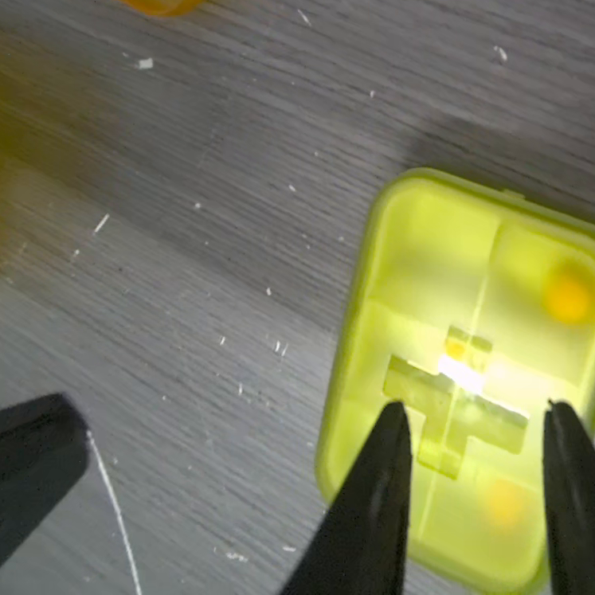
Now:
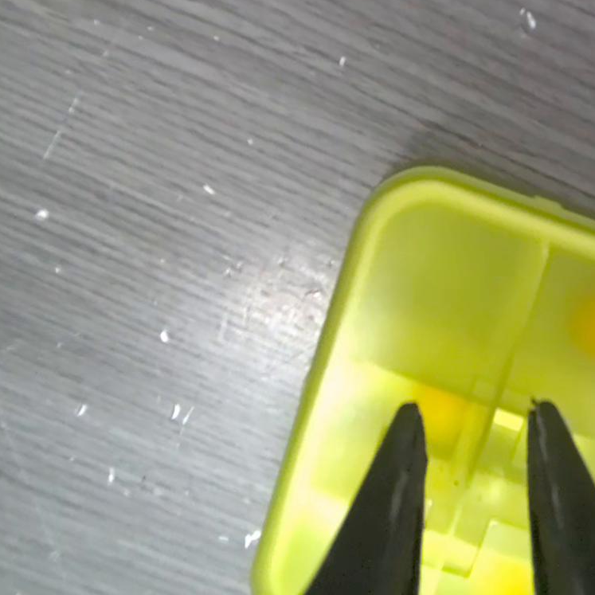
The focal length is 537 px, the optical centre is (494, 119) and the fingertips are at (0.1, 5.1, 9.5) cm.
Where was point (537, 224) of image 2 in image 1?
[503, 211]
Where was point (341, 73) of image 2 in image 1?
[371, 102]
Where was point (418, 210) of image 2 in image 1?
[414, 200]
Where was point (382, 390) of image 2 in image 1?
[398, 332]
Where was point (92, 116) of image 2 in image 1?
[223, 140]
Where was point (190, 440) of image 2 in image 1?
[287, 368]
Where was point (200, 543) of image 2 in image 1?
[295, 445]
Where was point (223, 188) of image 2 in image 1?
[300, 187]
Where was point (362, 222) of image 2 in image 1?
[374, 209]
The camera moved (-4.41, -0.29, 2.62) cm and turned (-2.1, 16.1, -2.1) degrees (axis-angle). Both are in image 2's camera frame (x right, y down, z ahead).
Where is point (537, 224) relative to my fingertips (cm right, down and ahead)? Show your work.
In image 1: (503, 211)
Lens distortion: small
Without the rotation = (503, 211) rotated by (2.1, -16.1, 2.1) degrees = (346, 191)
Shift in x = 346 - 537 = -191 px
Pixels from centre = 346 - 494 = -148 px
Depth = (focal length · move right - pixels from centre · move ahead) / shift = (537 · (-4.41) - (-148) · 2.62) / (-191) = (-2368.17 - (-387.76)) / (-191) = -1980.41 / (-191) = 10.4 cm
Right of the camera = (x - centre x) · depth / focal length = (537 - 494) · 10.4 / 537 = 0.8 cm
Down from the camera = (y - centre y) · depth / focal length = (224 - 119) · 10.4 / 537 = 2.0 cm
From the fingertips = (right, down, depth) - fingertips = (0.8, 2.0, 10.4) - (0.1, 5.1, 9.5) = (0.7, -3.1, 0.9) cm
Between the fingers? no
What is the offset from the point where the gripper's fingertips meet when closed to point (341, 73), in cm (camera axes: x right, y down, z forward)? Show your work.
In image 1: (371, 102)
Lens distortion: small
Without the rotation = (371, 102) rotated by (2.1, -16.1, 2.1) degrees = (197, 71)
Shift in x = 197 - 341 = -144 px
Pixels from centre = 197 - 494 = -297 px
Depth = (focal length · move right - pixels from centre · move ahead) / shift = (537 · (-4.41) - (-297) · 2.62) / (-144) = (-2368.17 - (-778.14)) / (-144) = -1590.03 / (-144) = 11.0 cm
Right of the camera = (x - centre x) · depth / focal length = (341 - 494) · 11.0 / 537 = -3.1 cm
Down from the camera = (y - centre y) · depth / focal length = (73 - 119) · 11.0 / 537 = -0.9 cm
From the fingertips = (right, down, depth) - fingertips = (-3.1, -0.9, 11.0) - (0.1, 5.1, 9.5) = (-3.2, -6.0, 1.5) cm
Between the fingers? no
